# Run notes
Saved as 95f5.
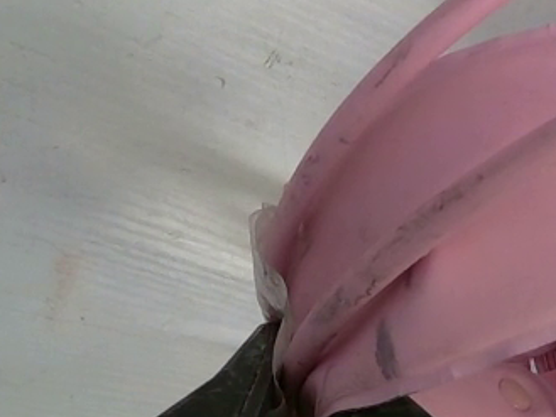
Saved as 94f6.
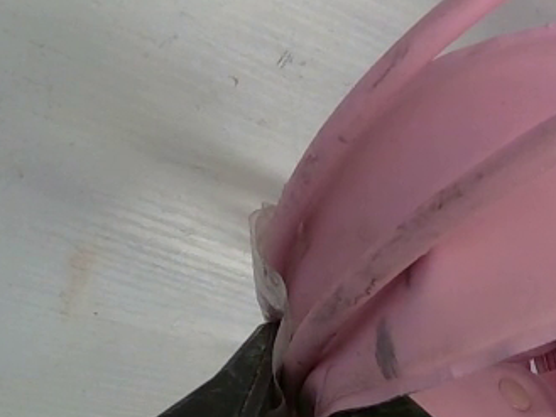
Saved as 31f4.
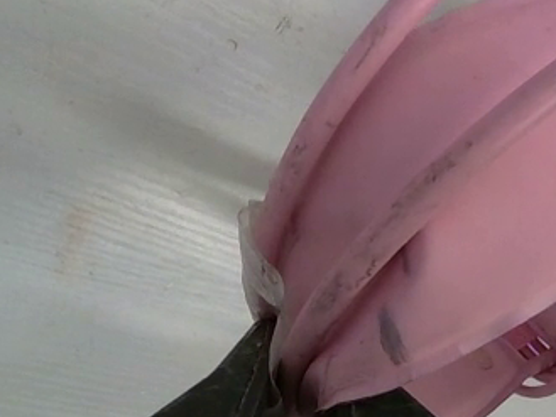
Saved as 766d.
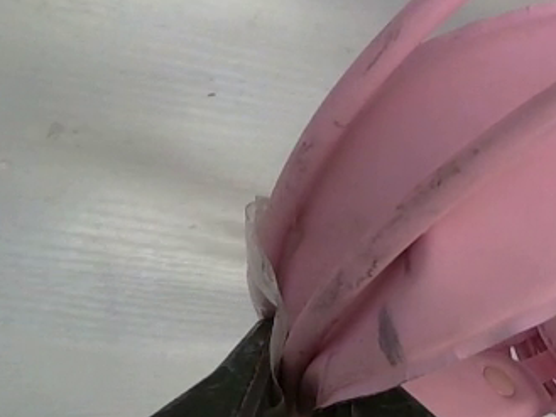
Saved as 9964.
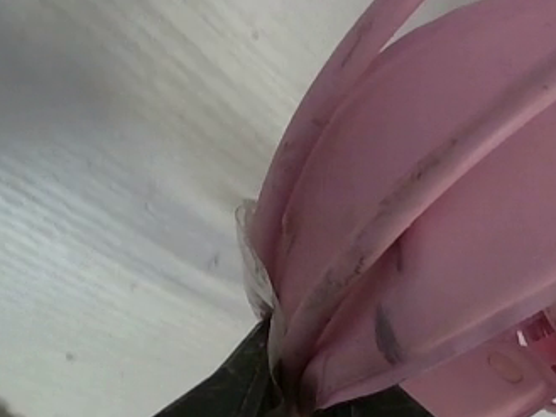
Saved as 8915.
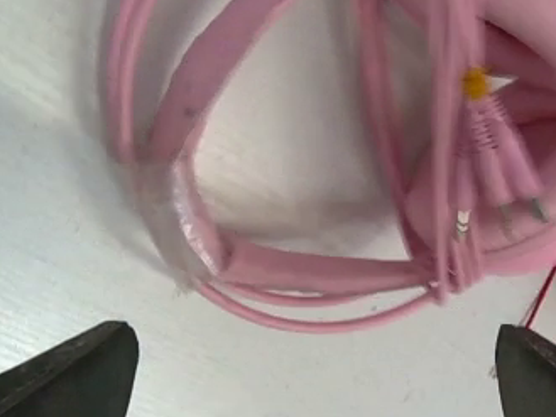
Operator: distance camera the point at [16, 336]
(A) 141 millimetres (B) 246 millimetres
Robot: B
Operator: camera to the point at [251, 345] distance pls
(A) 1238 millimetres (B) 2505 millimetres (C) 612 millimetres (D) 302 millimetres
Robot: D
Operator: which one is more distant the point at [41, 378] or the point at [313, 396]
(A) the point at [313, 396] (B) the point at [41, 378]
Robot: A
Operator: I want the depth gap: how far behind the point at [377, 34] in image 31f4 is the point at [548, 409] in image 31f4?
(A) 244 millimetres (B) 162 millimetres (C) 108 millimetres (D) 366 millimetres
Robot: A
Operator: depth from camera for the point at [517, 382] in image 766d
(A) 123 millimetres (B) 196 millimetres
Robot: B
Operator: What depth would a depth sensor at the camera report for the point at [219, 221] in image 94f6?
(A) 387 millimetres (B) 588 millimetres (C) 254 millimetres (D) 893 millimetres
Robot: C
